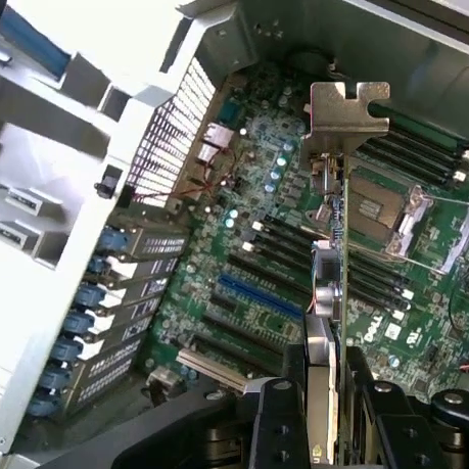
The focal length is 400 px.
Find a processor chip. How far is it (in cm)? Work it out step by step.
Position in the image: (376, 206)
Edges: (359, 232), (380, 186)
Apparent span = sqrt((380 - 359)^2 + (232 - 186)^2) = 51 px
True span: about 4.6 cm
Depth = focal length * true span / apparent span = 400 * 4.6 / 51 = 36.1 cm
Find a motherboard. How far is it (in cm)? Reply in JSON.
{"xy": [437, 206], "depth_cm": 37.0}
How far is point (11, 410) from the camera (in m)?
0.235
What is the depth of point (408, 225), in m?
0.365
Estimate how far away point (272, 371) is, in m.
0.377
